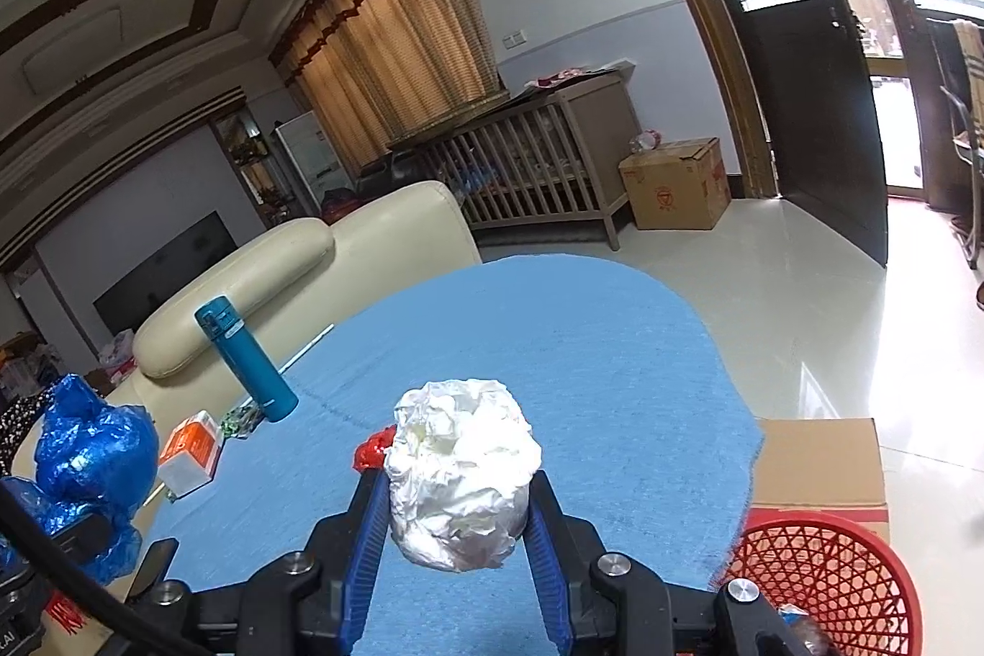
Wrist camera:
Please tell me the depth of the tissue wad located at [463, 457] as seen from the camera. 10.9 cm
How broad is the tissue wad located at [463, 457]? 3.6 cm
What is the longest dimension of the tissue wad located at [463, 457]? 5.1 cm
